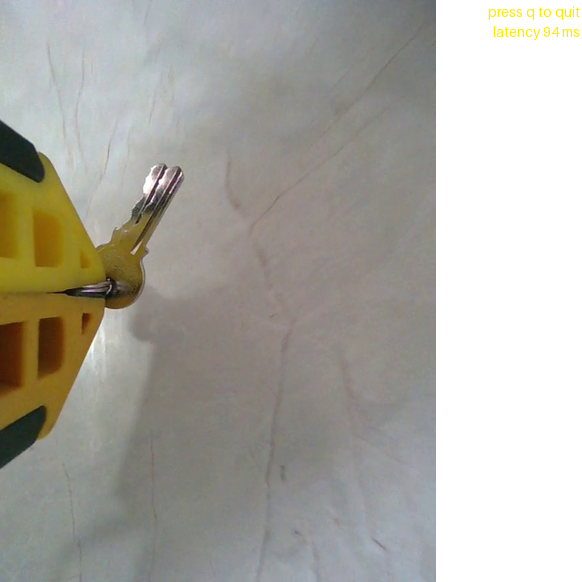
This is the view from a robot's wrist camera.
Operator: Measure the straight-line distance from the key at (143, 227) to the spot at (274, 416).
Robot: Around 67 mm
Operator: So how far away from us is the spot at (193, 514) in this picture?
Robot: Around 98 mm
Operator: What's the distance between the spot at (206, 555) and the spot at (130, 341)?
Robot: Around 64 mm
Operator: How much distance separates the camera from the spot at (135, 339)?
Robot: Around 117 mm
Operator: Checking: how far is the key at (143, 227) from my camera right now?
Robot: Around 105 mm
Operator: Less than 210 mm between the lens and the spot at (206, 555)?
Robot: Yes
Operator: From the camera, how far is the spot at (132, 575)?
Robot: Around 96 mm
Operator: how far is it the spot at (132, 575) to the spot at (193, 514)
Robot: Around 23 mm
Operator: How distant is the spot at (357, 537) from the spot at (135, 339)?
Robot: Around 82 mm
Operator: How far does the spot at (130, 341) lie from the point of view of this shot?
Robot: Around 118 mm
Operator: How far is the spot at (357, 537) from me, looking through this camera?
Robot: Around 89 mm
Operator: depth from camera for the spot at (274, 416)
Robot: Around 102 mm
